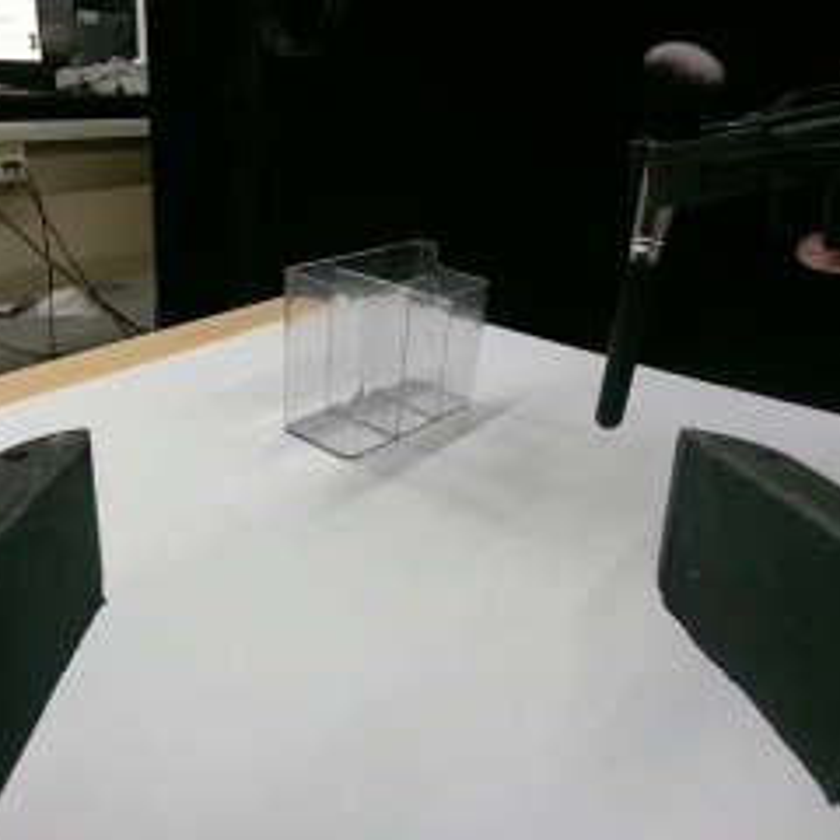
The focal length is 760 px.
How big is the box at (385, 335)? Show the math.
True size ≈ 12.8 cm
Edges: (385, 246), (385, 442)
Size in the image = 442 - 246 = 196 px
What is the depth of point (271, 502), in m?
0.398
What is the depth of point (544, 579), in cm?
34.9
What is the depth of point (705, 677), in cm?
29.6
